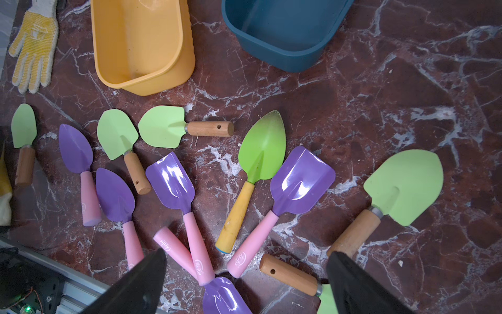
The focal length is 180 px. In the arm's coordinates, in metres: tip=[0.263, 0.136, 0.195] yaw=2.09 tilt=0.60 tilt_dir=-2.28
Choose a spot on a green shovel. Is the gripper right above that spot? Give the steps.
Green shovel: at (404, 187)
Spot straight below the gripper: (273, 206)
Gap right in the image ~ 0.178 m
Gap up in the image ~ 0.029 m
Image right, in the arm's axes = (cos(yaw), sin(yaw)) = (cos(2.09), sin(2.09)) = (-0.496, 0.868)
Image up, in the arm's axes = (-sin(yaw), cos(yaw)) = (-0.868, -0.496)
Move = gap right * image right + gap up * image up = 0.178 * (-0.496, 0.868) + 0.029 * (-0.868, -0.496) = (-0.113, 0.140) m
Goal = tip + move = (0.263, 0.136) + (-0.113, 0.140) = (0.150, 0.276) m
Distance to move = sqrt((-0.113)**2 + 0.140**2) = 0.180 m
Lined up (within 0.02 m)? 0.180 >= 0.02, so no
